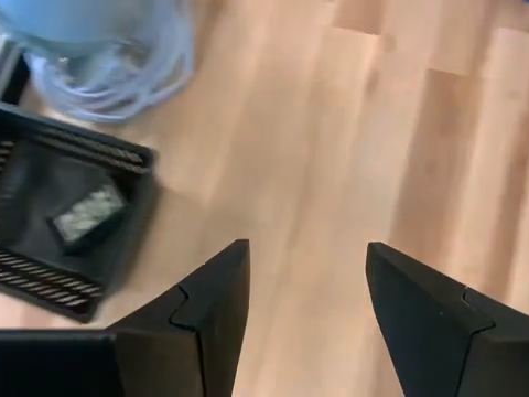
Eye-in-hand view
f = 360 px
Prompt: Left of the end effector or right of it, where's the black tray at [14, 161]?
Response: Left

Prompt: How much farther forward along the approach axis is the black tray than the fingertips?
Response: Around 7.1 inches

